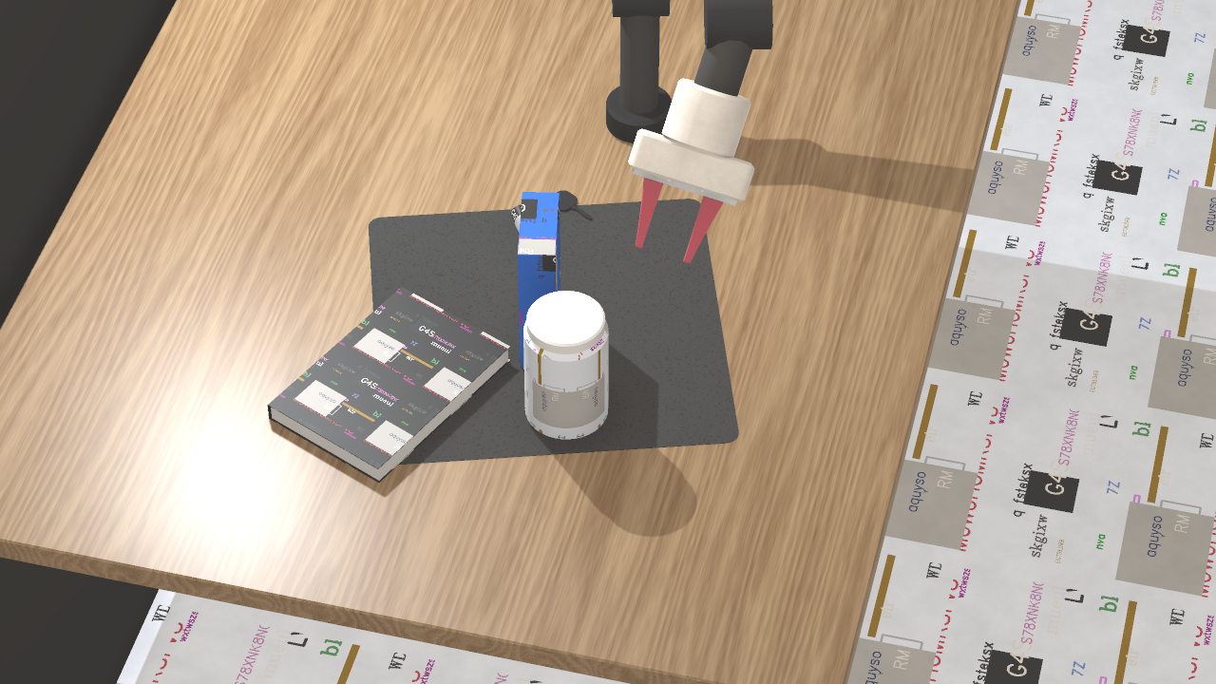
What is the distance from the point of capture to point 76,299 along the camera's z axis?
139.02 inches

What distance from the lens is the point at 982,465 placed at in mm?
4459

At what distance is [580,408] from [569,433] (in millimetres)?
38

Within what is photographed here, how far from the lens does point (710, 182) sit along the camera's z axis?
10.215 ft

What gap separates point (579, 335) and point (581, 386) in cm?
6.1

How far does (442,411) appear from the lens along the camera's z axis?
11.137 ft

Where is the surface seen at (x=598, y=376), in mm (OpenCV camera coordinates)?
(-10, 36, 3335)

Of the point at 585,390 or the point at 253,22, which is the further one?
the point at 253,22

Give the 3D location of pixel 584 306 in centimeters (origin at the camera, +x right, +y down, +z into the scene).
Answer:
(-2.4, -3.6, 332.5)

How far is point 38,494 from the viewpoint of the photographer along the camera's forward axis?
3.334 m

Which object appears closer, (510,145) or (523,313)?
(523,313)

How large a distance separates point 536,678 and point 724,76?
51.80 inches

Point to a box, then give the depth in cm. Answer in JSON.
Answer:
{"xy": [538, 253], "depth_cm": 334.2}

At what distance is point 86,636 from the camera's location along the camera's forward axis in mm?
4036

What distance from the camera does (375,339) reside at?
136.19 inches

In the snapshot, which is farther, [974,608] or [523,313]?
[974,608]

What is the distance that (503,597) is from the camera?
3242 mm

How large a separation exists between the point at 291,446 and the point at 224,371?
0.133 meters

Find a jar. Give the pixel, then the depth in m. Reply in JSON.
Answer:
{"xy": [566, 365], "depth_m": 3.302}
